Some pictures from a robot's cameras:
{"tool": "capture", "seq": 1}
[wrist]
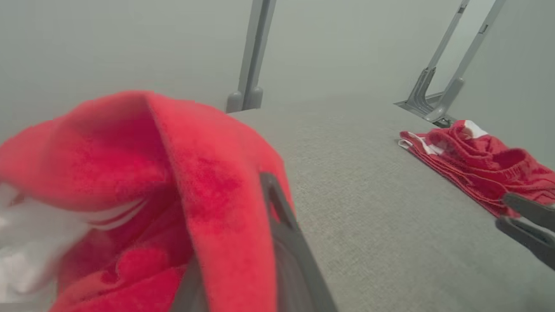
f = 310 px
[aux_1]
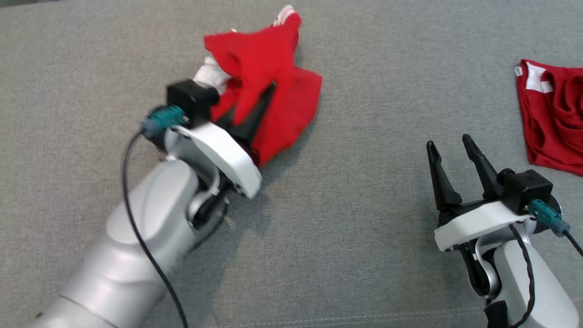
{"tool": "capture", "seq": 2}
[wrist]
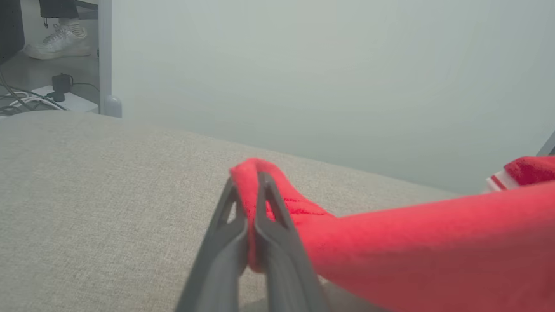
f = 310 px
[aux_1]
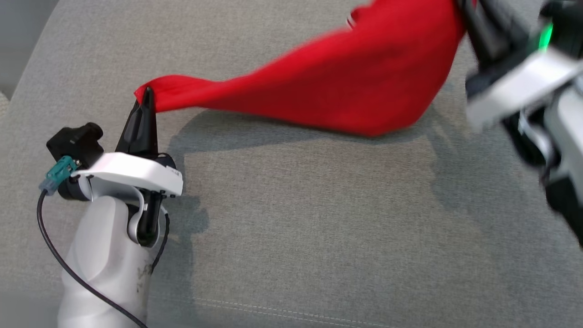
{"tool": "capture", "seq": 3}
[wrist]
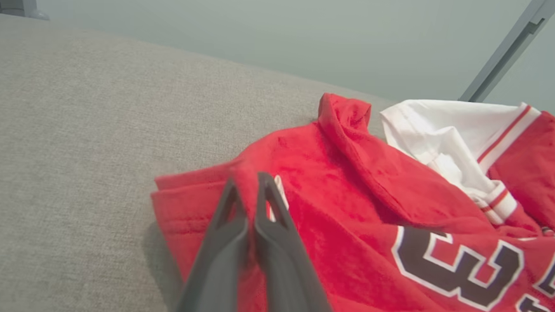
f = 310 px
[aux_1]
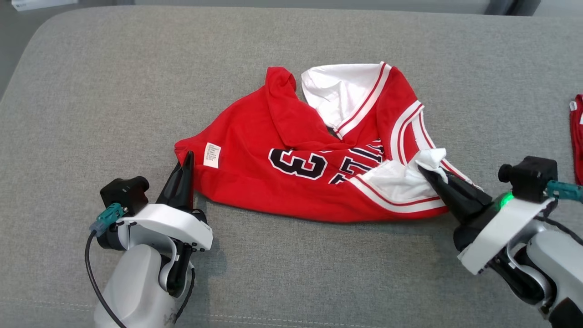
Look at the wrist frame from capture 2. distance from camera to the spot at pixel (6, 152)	28.1 cm.
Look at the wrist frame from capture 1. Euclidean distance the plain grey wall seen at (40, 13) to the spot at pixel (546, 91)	130.7 cm.
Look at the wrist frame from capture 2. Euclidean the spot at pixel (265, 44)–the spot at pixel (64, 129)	39.2 cm.
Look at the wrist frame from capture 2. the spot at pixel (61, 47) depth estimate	128.6 cm.
